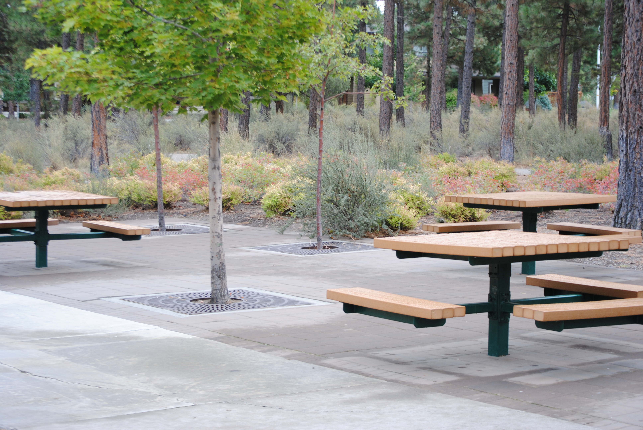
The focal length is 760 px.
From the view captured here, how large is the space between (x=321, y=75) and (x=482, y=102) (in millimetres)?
45230

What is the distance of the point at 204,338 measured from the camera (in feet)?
19.1

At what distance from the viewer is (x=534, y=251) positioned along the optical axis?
16.2ft

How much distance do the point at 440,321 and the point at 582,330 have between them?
6.82 ft

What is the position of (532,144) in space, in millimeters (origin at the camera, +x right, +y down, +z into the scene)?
(7586, -2541, 27203)

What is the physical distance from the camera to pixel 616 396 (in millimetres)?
4270

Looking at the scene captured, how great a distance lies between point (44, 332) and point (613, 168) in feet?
42.9

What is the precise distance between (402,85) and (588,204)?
28.6 m

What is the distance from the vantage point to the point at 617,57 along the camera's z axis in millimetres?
36562

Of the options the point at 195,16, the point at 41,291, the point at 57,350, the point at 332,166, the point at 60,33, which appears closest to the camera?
the point at 57,350

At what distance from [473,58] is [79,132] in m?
35.7

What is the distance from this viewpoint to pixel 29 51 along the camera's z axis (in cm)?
3212

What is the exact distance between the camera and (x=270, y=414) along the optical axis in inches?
155

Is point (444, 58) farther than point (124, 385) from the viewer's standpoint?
Yes

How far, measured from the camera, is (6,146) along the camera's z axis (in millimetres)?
24406

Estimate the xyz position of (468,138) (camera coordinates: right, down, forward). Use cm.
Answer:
(571, -297, 2948)

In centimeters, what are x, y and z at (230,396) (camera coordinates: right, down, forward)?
(-52, 103, 428)

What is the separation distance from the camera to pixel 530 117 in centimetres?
3062

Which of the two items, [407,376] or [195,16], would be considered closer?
[407,376]

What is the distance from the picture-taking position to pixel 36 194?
33.8 ft

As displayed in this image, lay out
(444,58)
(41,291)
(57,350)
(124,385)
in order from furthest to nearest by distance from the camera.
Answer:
(444,58) → (41,291) → (57,350) → (124,385)

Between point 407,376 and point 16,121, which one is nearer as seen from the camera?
point 407,376

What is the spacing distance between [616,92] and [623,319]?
237 feet
